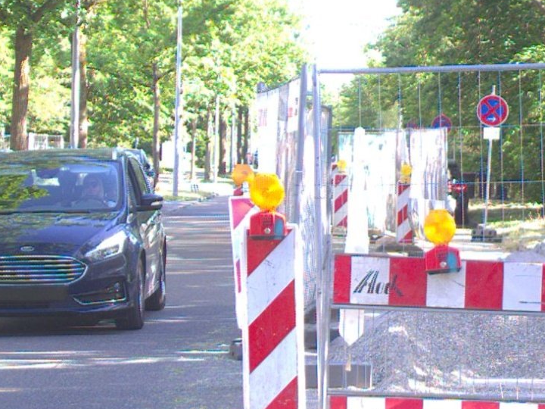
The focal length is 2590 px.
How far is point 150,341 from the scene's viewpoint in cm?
2181

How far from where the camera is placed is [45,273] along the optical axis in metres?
23.1

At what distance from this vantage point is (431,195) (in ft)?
138

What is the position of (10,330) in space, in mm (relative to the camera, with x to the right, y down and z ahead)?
(-2340, 1122, 23211)

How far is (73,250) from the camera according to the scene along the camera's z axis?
23.1 m

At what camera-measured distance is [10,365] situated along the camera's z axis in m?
19.6

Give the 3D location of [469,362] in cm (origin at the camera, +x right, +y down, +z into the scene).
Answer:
(139, 110, 1825)

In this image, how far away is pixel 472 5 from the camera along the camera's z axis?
66194mm

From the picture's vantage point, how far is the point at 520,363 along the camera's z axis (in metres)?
18.4

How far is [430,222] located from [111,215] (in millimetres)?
19216

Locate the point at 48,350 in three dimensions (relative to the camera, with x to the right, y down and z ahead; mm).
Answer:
(-1828, 1182, 21207)

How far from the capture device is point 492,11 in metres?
65.5

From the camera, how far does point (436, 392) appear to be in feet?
54.7
